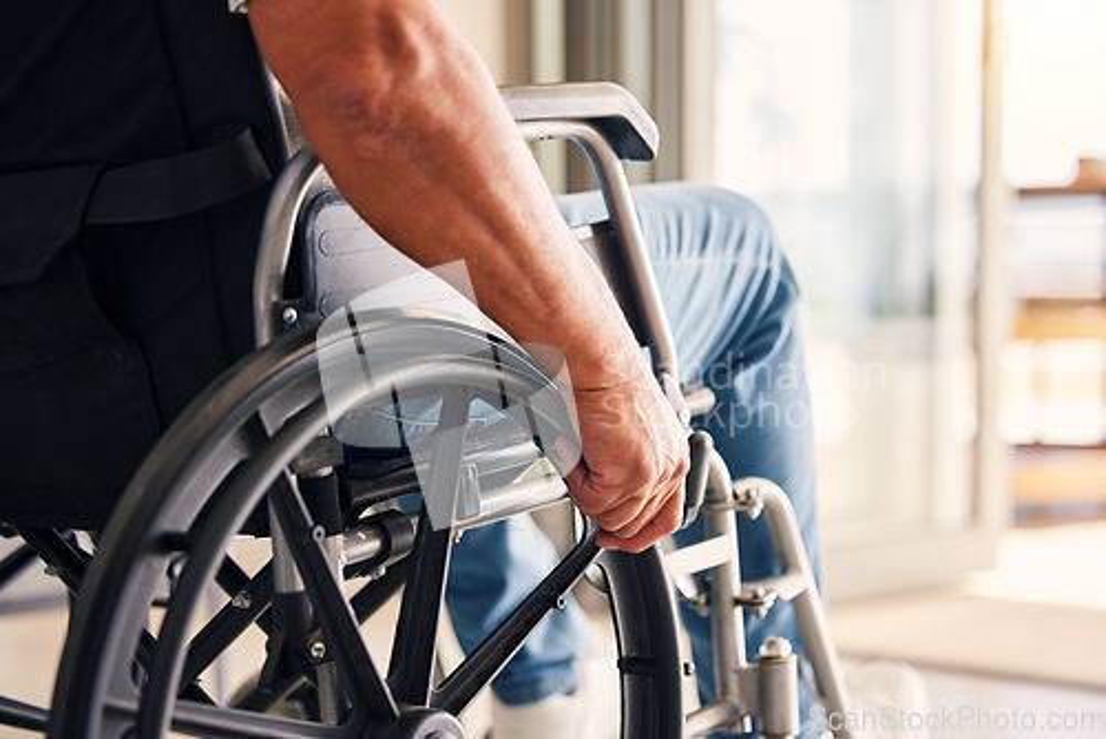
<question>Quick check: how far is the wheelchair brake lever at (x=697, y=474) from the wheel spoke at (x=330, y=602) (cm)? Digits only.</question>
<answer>35</answer>
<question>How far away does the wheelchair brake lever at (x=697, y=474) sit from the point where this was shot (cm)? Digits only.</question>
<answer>136</answer>
